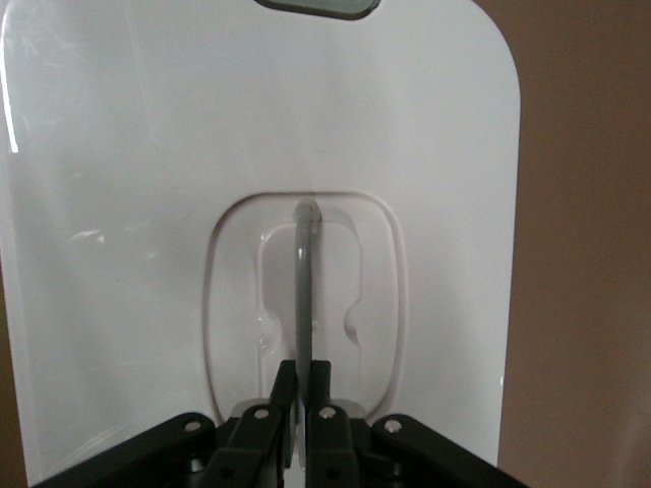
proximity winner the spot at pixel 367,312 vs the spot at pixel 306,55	the spot at pixel 306,55
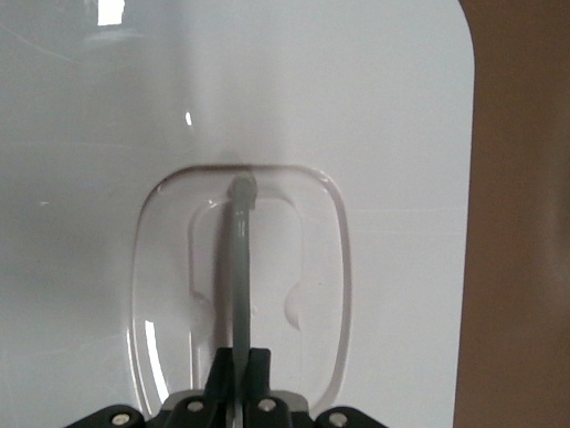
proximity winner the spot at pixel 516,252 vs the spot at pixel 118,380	the spot at pixel 118,380
